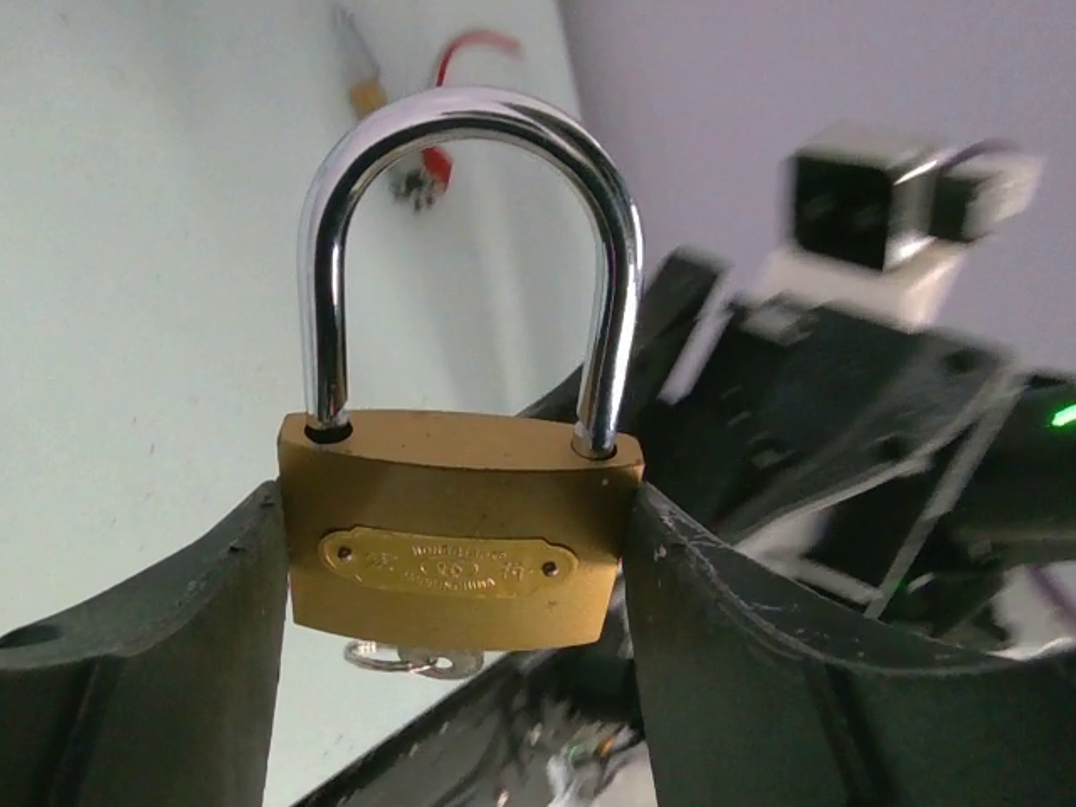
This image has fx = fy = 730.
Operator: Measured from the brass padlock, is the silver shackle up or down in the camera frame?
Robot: up
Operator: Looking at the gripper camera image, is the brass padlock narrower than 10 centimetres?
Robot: Yes
